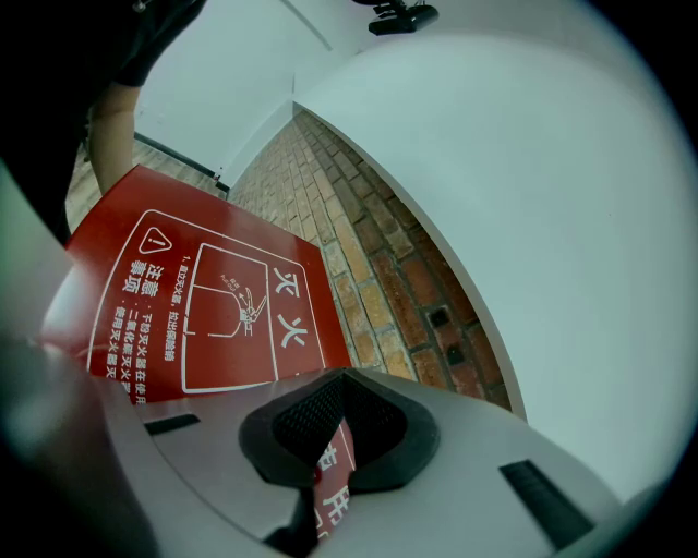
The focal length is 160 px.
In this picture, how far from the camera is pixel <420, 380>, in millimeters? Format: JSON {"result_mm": 289}
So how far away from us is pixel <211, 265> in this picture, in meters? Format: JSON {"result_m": 0.081}
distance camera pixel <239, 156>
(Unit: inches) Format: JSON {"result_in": 59.9}
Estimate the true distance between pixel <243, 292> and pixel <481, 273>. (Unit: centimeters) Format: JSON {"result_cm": 23.2}
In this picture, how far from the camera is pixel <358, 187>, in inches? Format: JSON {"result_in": 19.3}
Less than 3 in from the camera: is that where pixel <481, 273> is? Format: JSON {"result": false}
